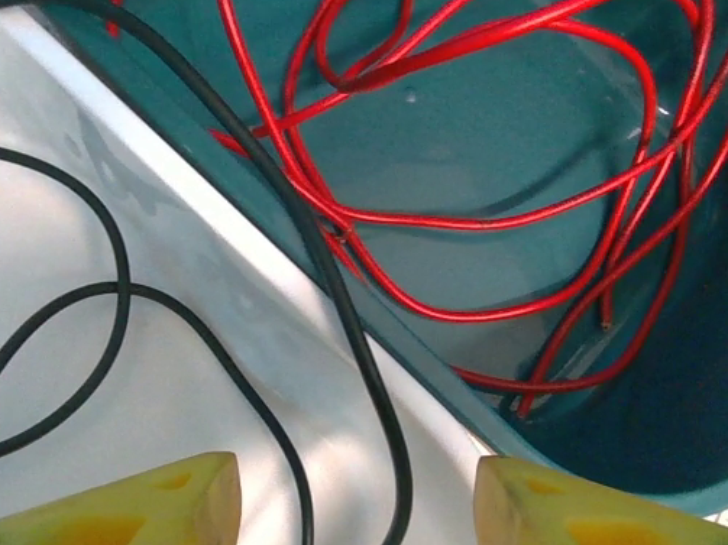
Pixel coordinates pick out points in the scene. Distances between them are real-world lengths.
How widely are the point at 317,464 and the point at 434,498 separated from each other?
48 mm

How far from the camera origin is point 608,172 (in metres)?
0.198

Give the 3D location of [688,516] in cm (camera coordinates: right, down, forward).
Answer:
(4.0, 3.0, 7.0)

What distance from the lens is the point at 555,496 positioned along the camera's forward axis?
75 millimetres

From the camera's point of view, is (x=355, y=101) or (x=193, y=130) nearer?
(x=193, y=130)

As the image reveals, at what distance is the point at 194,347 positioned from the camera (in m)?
0.157

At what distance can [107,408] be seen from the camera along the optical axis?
0.149 m

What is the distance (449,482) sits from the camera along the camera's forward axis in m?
0.109

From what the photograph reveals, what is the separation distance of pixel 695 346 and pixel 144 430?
157 mm

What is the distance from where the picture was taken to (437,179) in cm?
18.4

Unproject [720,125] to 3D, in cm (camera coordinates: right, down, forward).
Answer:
(11.9, -4.9, 19.0)

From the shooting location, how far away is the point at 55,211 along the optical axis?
155 millimetres

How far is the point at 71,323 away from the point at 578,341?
15.2cm

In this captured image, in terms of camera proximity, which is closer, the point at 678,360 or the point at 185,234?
the point at 185,234

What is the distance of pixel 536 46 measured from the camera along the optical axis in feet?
0.665

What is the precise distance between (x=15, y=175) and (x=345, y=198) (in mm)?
95

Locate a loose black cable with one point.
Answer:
(125, 289)

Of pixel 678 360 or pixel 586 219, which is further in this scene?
pixel 586 219
